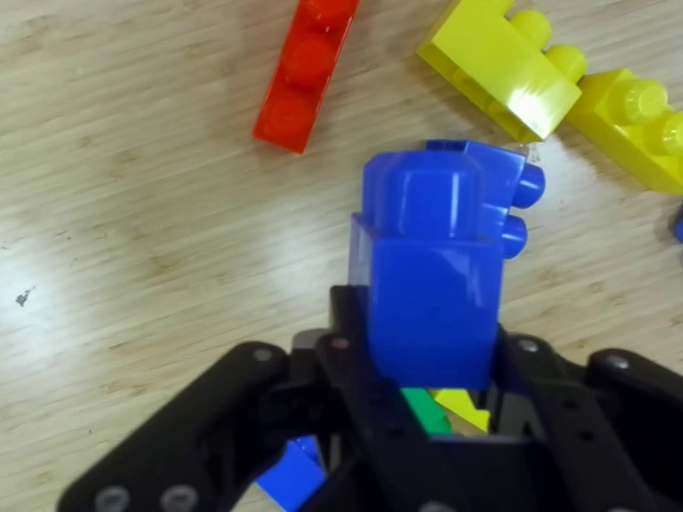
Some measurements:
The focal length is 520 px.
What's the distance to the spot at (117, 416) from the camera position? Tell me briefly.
355 mm or so.
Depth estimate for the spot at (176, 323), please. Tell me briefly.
About 347 mm.
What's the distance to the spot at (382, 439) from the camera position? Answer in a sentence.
The depth is 87 mm.
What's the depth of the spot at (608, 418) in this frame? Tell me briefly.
Close to 118 mm.
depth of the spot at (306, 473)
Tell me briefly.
Looks like 348 mm.
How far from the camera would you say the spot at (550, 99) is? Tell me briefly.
Around 323 mm.
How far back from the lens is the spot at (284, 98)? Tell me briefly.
Roughly 281 mm.
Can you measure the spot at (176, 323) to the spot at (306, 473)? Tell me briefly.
Roughly 134 mm in a straight line.
